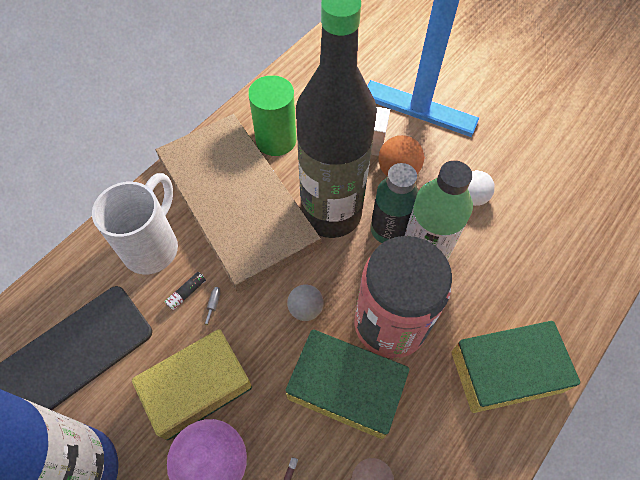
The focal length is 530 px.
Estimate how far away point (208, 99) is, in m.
1.632
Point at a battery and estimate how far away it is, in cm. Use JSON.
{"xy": [185, 291], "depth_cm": 59.6}
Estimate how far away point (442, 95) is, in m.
0.751
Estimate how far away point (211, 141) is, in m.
0.680
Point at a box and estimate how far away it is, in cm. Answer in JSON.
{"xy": [238, 202], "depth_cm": 63.7}
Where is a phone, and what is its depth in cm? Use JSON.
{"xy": [75, 350], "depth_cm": 57.0}
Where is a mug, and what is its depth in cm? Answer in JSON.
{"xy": [131, 214], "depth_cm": 61.6}
